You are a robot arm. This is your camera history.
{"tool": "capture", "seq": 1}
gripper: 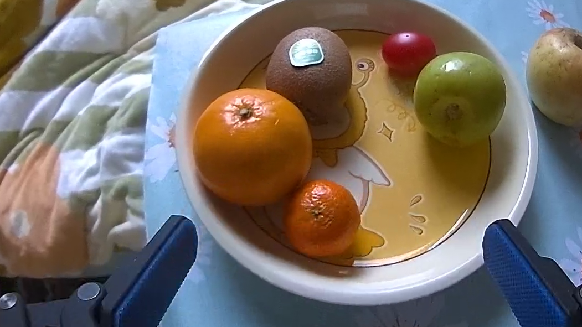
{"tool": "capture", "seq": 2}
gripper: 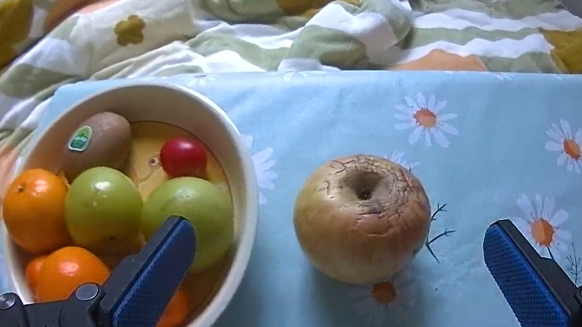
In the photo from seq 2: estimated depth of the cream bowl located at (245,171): 19.1 centimeters
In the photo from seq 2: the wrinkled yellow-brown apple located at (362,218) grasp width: 6.8 centimeters
